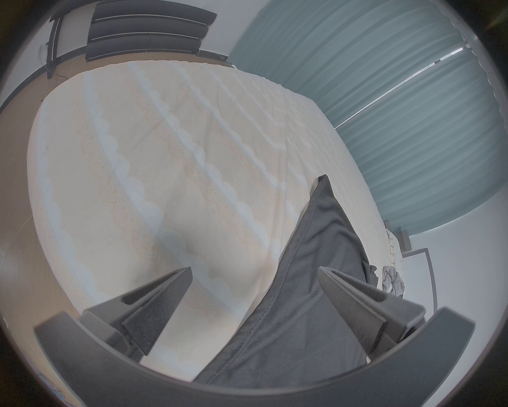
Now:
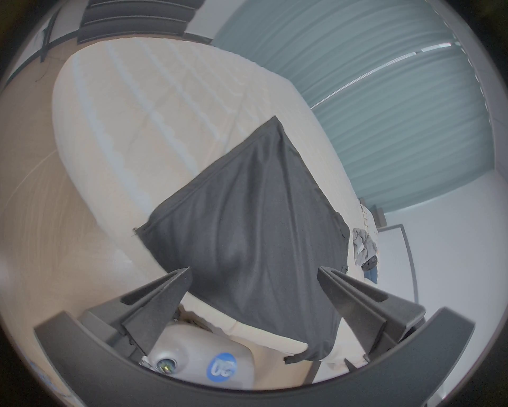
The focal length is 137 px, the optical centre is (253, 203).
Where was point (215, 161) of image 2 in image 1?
[268, 291]
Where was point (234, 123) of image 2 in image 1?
[283, 205]
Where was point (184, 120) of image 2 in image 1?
[217, 233]
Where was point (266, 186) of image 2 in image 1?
[319, 289]
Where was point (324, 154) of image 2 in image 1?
[358, 190]
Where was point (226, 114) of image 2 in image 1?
[271, 192]
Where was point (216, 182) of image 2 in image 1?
[272, 322]
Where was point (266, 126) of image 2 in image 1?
[316, 193]
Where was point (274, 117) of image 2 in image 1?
[320, 170]
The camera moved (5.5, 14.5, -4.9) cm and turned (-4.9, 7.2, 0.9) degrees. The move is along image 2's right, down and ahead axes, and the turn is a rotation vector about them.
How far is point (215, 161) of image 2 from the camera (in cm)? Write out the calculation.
Same point in image 1: (268, 291)
Lens distortion: too large to triangulate
Depth ≈ 19.1 cm
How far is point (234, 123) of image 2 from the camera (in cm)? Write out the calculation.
Same point in image 1: (283, 205)
Lens distortion: too large to triangulate
Depth ≈ 24.7 cm
